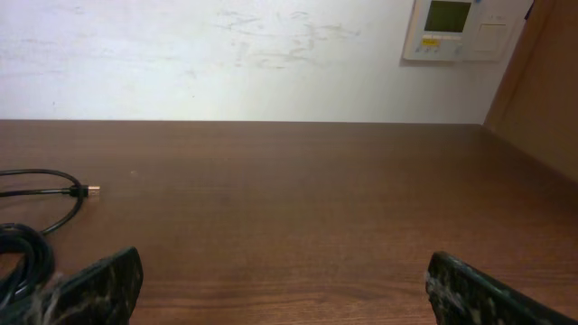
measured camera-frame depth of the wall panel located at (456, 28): 557 millimetres
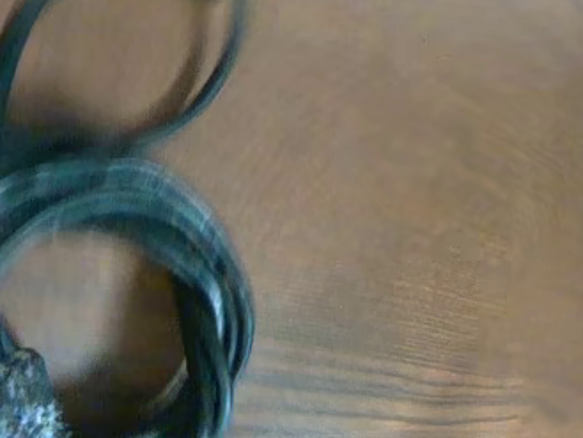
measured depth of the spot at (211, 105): 220 millimetres
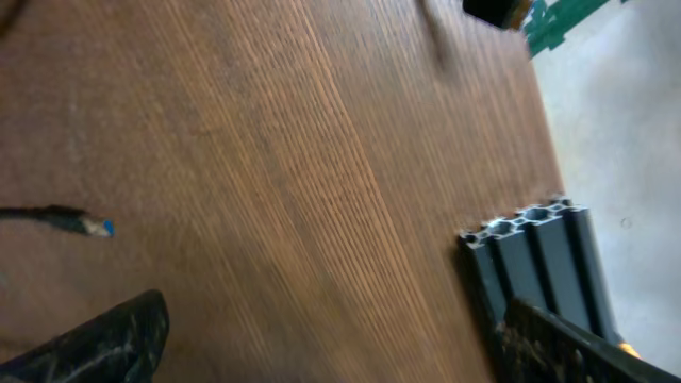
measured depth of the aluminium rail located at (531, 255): 175 millimetres
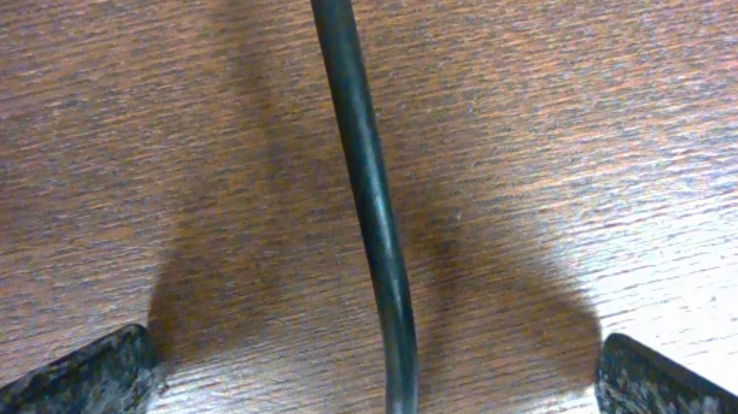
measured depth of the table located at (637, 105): 89 millimetres
